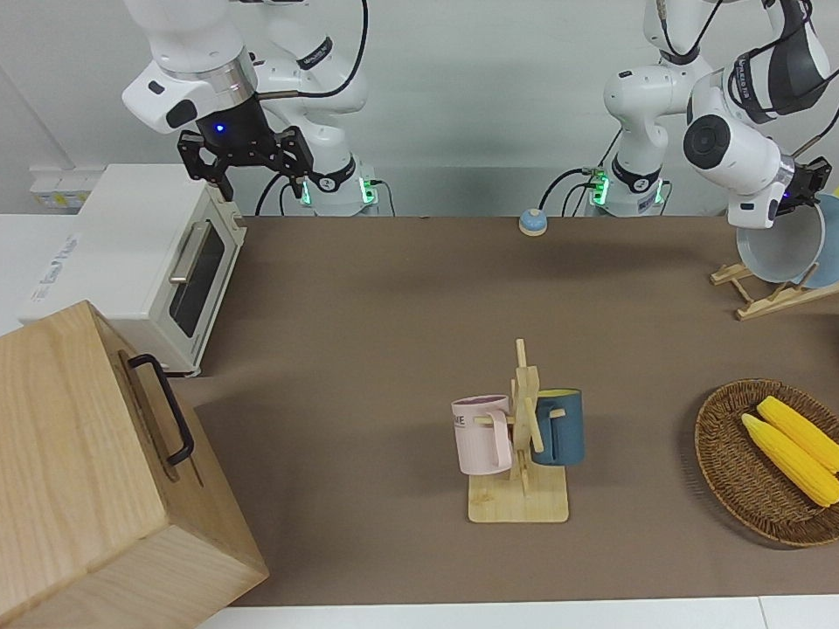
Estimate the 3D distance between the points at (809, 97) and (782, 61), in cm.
6.1
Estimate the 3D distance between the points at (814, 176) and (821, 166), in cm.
4.5
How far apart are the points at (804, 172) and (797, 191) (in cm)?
3.3
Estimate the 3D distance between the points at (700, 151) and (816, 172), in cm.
27.5
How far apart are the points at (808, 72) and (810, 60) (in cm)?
1.3
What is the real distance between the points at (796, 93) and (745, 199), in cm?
17.4
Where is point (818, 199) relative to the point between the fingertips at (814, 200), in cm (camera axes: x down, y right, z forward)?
0.3, -0.4, -1.9
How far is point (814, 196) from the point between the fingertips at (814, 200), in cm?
3.3
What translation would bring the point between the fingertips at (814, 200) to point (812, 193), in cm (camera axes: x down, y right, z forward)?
-0.2, -3.0, -4.5
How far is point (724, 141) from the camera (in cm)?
71.9
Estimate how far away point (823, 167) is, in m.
0.865
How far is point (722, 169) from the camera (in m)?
0.742
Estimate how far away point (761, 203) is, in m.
0.815
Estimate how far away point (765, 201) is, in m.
0.811
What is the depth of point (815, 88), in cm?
69.8
